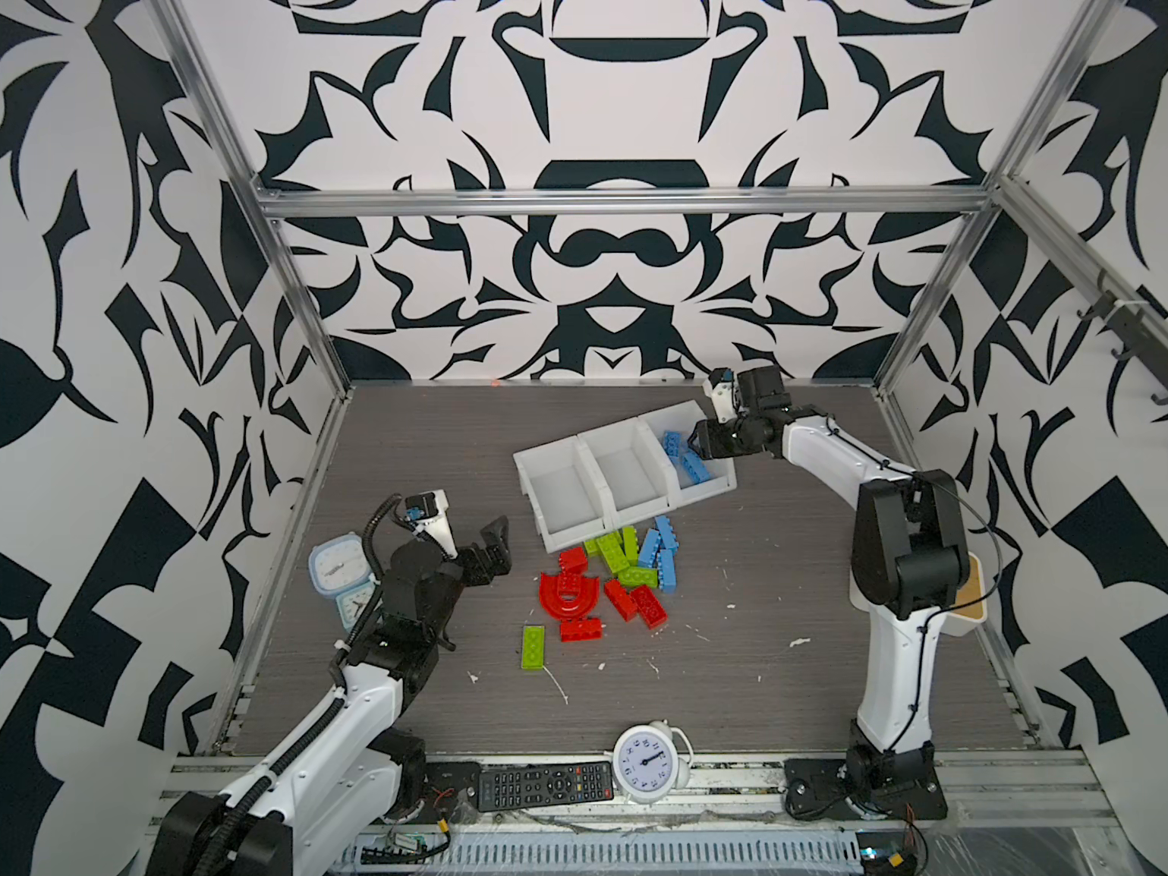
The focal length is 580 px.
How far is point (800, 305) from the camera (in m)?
1.157
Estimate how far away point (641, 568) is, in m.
0.952
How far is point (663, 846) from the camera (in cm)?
71.8
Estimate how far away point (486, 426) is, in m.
1.215
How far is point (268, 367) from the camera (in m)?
1.012
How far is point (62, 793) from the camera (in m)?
0.604
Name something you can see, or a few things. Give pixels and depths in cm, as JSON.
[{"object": "red lego brick pair", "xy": [640, 601], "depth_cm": 91.2}, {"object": "aluminium frame rail", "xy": [262, 200], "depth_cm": 93.9}, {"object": "red lego brick low", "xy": [588, 628], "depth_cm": 88.8}, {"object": "black remote control", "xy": [499, 787], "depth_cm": 74.2}, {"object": "white analog clock", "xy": [651, 760], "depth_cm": 75.7}]
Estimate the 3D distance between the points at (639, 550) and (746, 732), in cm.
30.6
